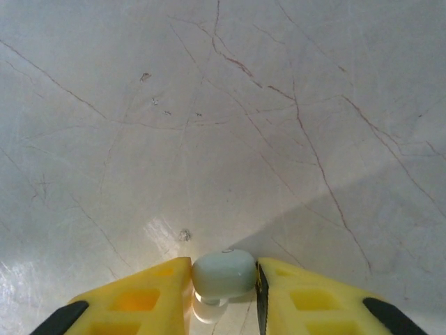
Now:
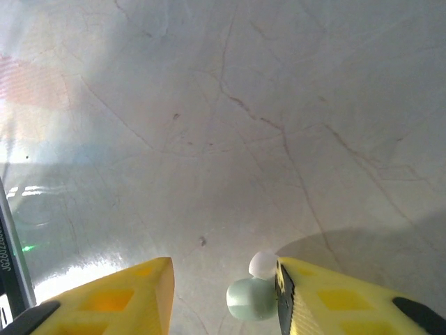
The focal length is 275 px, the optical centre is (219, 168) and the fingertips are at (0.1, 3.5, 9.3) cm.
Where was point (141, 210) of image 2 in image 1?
[86, 201]
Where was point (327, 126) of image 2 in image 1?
[347, 99]
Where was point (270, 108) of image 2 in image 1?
[280, 75]
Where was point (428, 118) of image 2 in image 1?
out of view
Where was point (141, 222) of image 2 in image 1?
[86, 218]
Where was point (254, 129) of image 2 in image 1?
[259, 98]
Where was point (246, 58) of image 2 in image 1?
[249, 13]
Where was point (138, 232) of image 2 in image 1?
[81, 230]
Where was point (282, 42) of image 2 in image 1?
[296, 0]
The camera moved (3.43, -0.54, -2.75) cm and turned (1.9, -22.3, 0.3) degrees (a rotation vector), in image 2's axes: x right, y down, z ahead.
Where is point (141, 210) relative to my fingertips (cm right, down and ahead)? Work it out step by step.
In image 1: (86, 201)
Lens distortion: small
Corrected for the turn = (86, 201) rotated by (-1.9, 22.3, -0.3) degrees = (202, 207)
Disparity in x = 202 - 141 = 61 px
Pixels from centre = 202 - 219 = -17 px
Depth = (focal length × move right - pixels from centre × move ahead) / disparity = (275 × 3.43 - (-17) × (-2.75)) / 61 = (943.25 - 46.75) / 61 = 896.5 / 61 = 14.7 cm
Right of the camera = (x - centre x) × depth / focal length = (141 - 219) × 14.7 / 275 = -4.2 cm
Down from the camera = (y - centre y) × depth / focal length = (210 - 168) × 14.7 / 275 = 2.2 cm
From the fingertips = (right, down, depth) - fingertips = (-4.2, 2.2, 14.7) - (0.1, 3.5, 9.3) = (-4.3, -1.3, 5.4) cm
Would closing now pinch that exact spot? no
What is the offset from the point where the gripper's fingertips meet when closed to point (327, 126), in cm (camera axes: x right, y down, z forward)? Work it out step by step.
In image 1: (347, 99)
Lens distortion: small
Corrected for the turn = (347, 99) rotated by (-1.9, 22.3, -0.3) degrees = (514, 86)
Disparity in x = 514 - 327 = 187 px
Pixels from centre = 514 - 219 = 295 px
Depth = (focal length × move right - pixels from centre × move ahead) / disparity = (275 × 3.43 - 295 × (-2.75)) / 187 = (943.25 - (-811.25)) / 187 = 1754.5 / 187 = 9.4 cm
Right of the camera = (x - centre x) × depth / focal length = (327 - 219) × 9.4 / 275 = 3.7 cm
Down from the camera = (y - centre y) × depth / focal length = (126 - 168) × 9.4 / 275 = -1.4 cm
From the fingertips = (right, down, depth) - fingertips = (3.7, -1.4, 9.4) - (0.1, 3.5, 9.3) = (3.6, -4.9, 0.1) cm
Would closing now pinch that exact spot? no
